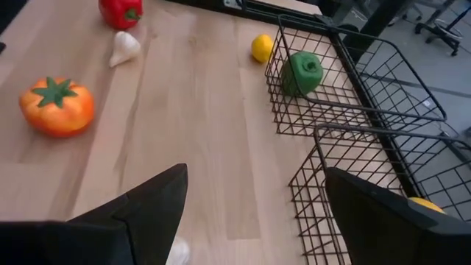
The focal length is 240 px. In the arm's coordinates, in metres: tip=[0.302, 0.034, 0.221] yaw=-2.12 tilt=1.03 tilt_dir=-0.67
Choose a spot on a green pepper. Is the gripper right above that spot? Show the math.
Green pepper: pixel (302, 73)
Spot straight below the gripper: (206, 263)
Gap right in the picture ≈ 0.149 m
Gap up in the picture ≈ 0.318 m
Picture right, in the arm's axes = (cos(yaw), sin(yaw)) = (cos(-2.12), sin(-2.12)) = (-0.522, -0.853)
Picture up, in the arm's axes = (-sin(yaw), cos(yaw)) = (0.853, -0.522)
Move = gap right · picture right + gap up · picture up = 0.149 · (-0.522, -0.853) + 0.318 · (0.853, -0.522) = (0.193, -0.293) m
Goal = tip + move = (0.302, 0.034) + (0.193, -0.293) = (0.495, -0.259) m
Length of the move = √(0.193² + (-0.293)²) = 0.351 m
Lined up (within 0.02 m)? 0.351 ≥ 0.02, so no
